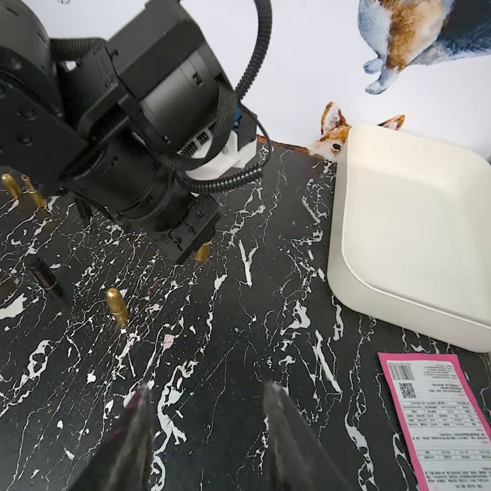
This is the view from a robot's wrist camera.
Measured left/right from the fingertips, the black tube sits 21.2 cm left.
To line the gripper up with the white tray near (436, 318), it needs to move 27.8 cm right.
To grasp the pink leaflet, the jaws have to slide right.
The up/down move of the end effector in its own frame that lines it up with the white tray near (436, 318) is 15.8 cm down.
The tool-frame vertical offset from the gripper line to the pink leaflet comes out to 25.2 cm down.
